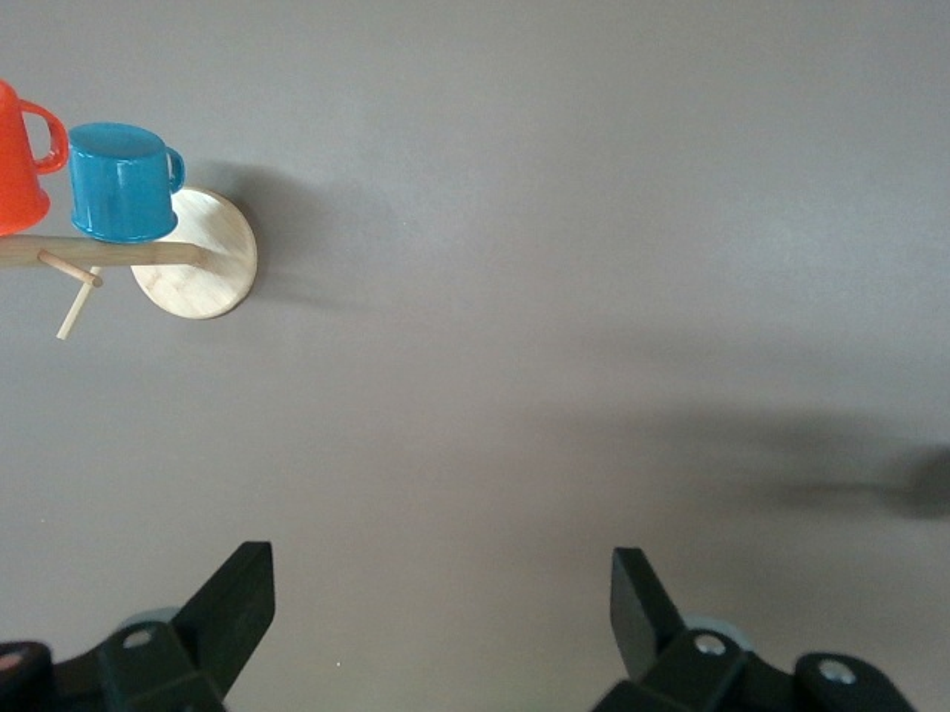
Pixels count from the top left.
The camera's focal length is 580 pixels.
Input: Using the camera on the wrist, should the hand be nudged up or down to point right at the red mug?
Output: up
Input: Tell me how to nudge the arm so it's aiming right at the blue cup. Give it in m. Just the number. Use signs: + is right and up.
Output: [-0.252, 0.178]
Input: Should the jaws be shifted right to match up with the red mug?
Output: No
